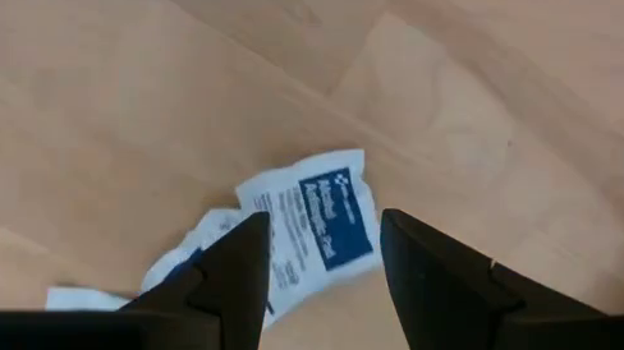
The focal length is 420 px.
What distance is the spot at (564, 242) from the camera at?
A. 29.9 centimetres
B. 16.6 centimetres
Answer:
B. 16.6 centimetres
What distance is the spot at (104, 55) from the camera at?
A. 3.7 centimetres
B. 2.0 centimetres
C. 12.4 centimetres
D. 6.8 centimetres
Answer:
C. 12.4 centimetres
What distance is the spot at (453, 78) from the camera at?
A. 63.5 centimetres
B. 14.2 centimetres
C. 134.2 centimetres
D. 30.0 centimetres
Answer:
B. 14.2 centimetres
